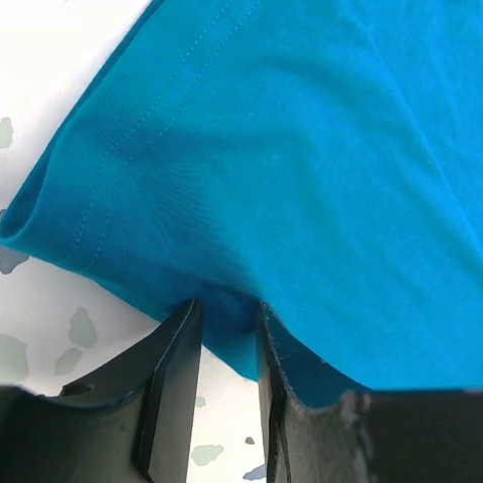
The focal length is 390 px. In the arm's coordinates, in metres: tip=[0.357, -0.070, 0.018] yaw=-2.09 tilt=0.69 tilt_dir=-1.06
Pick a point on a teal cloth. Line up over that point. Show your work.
Teal cloth: pixel (344, 163)
Going straight down, the gripper lands at: (219, 300)
Offset right in the picture ≈ 0.056 m
Offset up in the picture ≈ 0.053 m
Picture right, in the arm's axes = (cos(yaw), sin(yaw)) = (cos(-2.09), sin(-2.09)) = (-0.496, -0.868)
Picture up, in the arm's axes = (-sin(yaw), cos(yaw)) = (0.868, -0.496)
Move = offset right × picture right + offset up × picture up = 0.056 × (-0.496, -0.868) + 0.053 × (0.868, -0.496) = (0.018, -0.075) m
New position = tip + move = (0.357, -0.070) + (0.018, -0.075) = (0.375, -0.145) m
Length of the move = √(0.018² + (-0.075)²) = 0.077 m
Lined up before moving (within 0.02 m)? 0.077 ≥ 0.02, so no
